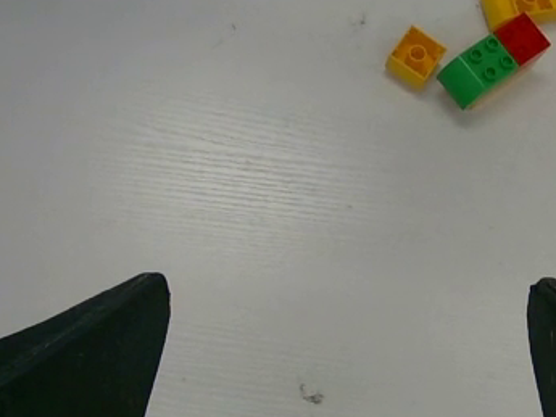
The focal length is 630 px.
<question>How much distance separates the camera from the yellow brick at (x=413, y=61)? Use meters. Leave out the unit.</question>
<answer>0.449</answer>
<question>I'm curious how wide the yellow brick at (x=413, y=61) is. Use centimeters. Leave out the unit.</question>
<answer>3.0</answer>
